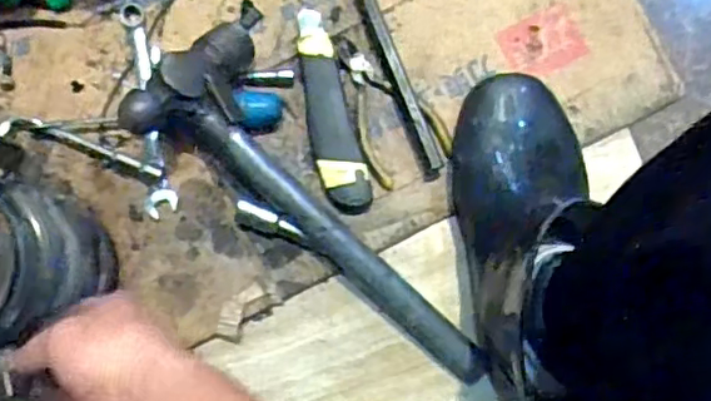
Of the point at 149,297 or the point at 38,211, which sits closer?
the point at 38,211

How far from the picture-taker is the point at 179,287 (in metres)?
0.60

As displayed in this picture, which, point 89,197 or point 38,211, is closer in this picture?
point 38,211

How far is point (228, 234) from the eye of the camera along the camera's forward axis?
60.1 centimetres

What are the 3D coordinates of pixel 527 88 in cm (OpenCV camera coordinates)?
(13.3, -8.6, 57.4)

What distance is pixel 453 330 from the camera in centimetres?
56.9

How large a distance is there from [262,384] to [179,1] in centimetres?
32.1

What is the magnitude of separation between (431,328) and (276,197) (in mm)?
155

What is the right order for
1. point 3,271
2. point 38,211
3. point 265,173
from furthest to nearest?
point 265,173
point 38,211
point 3,271

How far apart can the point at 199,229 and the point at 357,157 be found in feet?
0.46

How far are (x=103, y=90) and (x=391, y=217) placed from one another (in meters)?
0.26

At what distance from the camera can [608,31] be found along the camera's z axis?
597 millimetres

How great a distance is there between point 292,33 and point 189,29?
0.09 meters

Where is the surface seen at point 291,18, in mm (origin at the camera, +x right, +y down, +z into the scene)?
(-53, -150, 612)

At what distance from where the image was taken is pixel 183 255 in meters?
0.60

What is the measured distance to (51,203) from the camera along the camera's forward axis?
1.683ft

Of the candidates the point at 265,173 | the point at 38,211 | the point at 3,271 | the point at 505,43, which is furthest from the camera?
the point at 505,43

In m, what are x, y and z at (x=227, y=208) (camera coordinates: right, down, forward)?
(-0.104, 0.007, 0.602)

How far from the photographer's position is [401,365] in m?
0.59

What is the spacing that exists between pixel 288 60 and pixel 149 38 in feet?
0.40

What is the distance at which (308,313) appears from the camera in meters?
0.60

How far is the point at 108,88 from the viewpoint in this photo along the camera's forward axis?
2.034 ft
